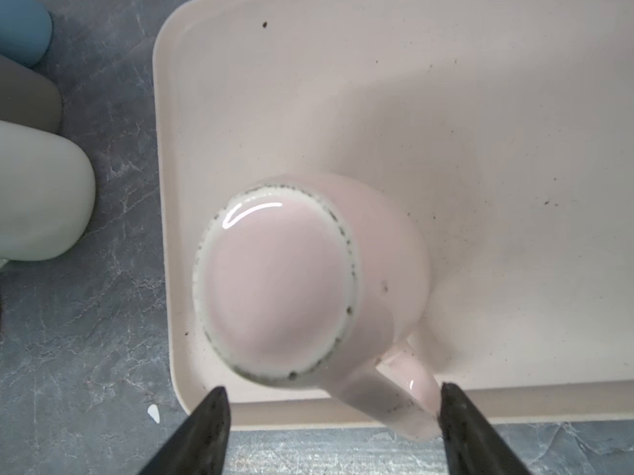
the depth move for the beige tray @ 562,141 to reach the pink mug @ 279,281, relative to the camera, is closer
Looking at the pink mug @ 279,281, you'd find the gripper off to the right in this shot.
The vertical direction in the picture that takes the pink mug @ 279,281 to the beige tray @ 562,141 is up.
